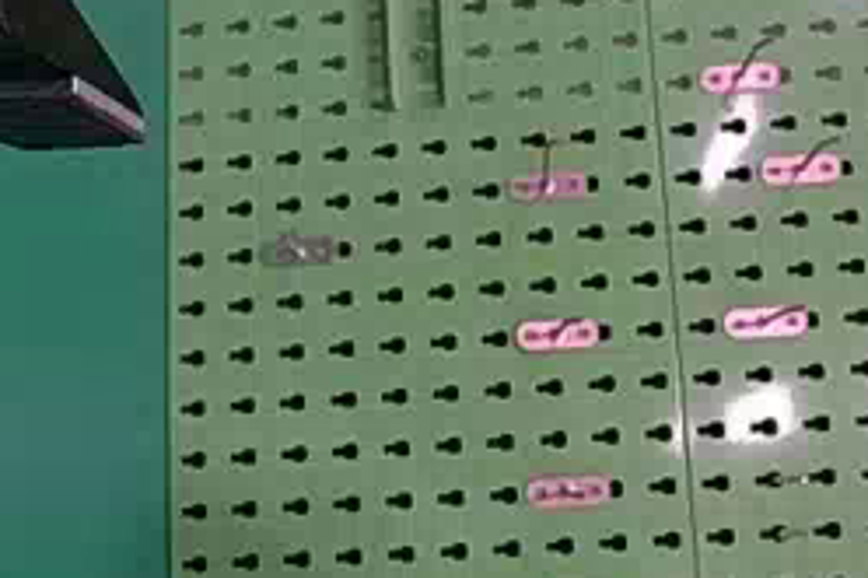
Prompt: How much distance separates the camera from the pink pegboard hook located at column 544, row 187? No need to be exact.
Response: Roughly 0.74 meters.

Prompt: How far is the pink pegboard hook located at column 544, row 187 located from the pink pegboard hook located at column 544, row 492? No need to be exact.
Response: Roughly 0.29 meters.

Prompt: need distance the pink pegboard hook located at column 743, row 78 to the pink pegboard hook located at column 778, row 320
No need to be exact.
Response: Roughly 0.25 meters.

